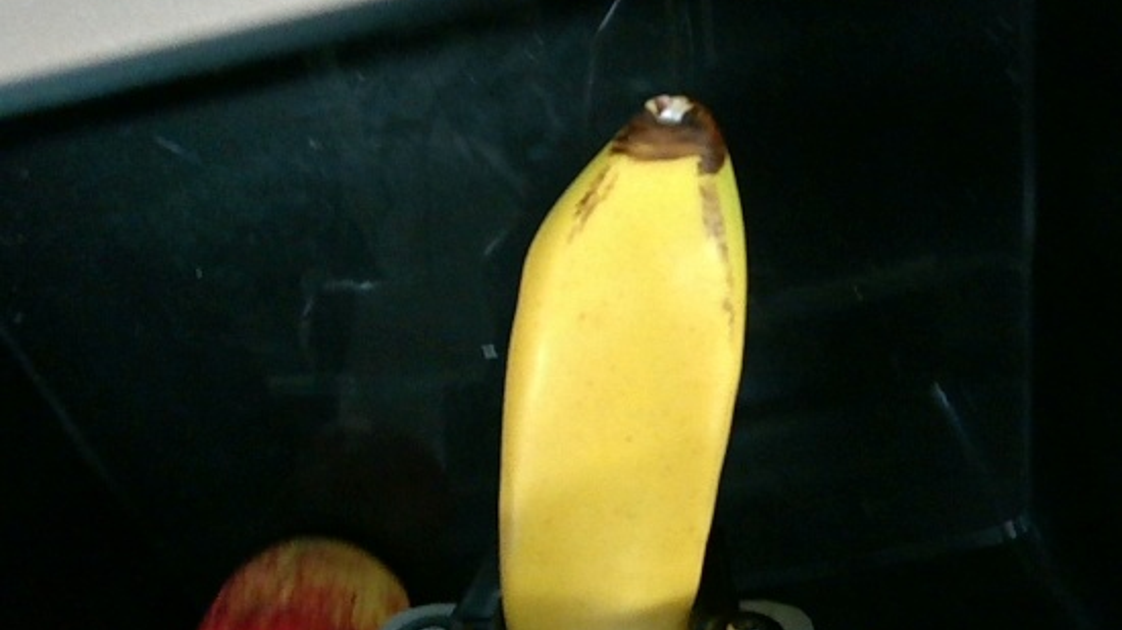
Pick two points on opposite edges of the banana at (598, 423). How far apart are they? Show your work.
Physical size: about 3.6 cm
Endpoints: (505, 415), (726, 434)
Size in the image = sqrt((726 - 505)^2 + (434 - 415)^2) = 222 px
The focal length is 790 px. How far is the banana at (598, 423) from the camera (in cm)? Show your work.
Distance = focal length * physical size / size in the image = 790 * 3.6 / 222 = 12.8 cm
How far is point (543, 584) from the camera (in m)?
0.130
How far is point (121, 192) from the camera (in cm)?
21.4
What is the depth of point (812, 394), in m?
0.253
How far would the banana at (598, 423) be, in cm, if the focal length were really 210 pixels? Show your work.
Distance = focal length * physical size / size in the image = 210 * 3.6 / 222 = 3.4 cm
